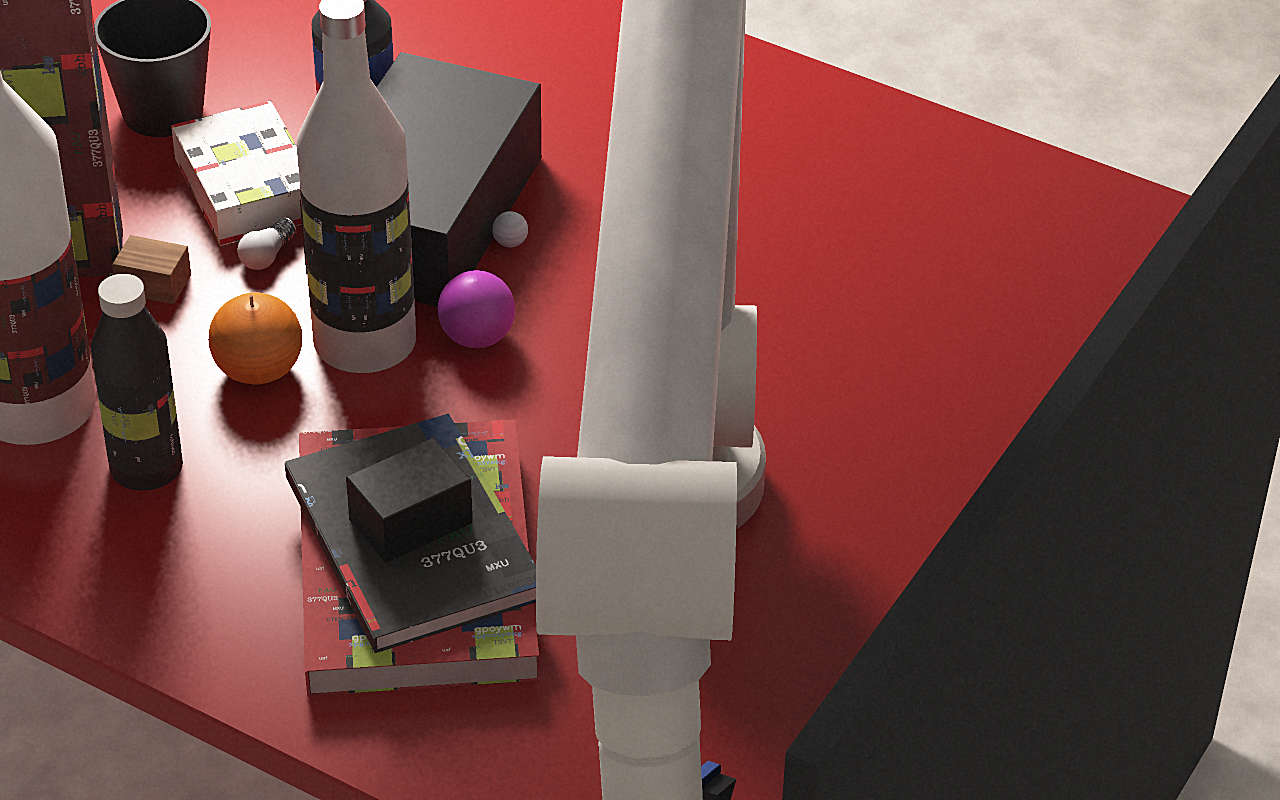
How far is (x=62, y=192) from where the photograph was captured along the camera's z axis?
2.020m

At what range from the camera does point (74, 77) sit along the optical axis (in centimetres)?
212.7

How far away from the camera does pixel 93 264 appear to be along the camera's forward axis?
2247 millimetres

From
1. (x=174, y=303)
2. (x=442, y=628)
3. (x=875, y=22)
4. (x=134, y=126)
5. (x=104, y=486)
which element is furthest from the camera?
(x=875, y=22)

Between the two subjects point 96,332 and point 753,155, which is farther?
point 753,155

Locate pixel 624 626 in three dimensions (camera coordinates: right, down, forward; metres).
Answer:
(-0.008, 0.120, 1.585)

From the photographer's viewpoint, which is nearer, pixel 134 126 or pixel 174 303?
pixel 174 303

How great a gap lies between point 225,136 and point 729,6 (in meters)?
0.632

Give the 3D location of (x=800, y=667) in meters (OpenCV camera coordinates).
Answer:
(0.106, 0.177, 1.981)

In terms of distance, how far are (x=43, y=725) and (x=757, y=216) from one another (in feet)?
2.854

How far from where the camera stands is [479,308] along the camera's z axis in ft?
7.099

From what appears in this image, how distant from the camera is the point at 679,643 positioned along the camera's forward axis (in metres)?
1.599

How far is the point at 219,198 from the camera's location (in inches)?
89.32

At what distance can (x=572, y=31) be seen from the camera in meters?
2.486

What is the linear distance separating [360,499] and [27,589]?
24.1 cm

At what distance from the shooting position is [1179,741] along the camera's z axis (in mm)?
2577

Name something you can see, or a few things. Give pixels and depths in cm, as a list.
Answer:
- ball (476, 309): 216.3 cm
- box (240, 169): 229.4 cm

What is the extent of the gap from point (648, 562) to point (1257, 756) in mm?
1299
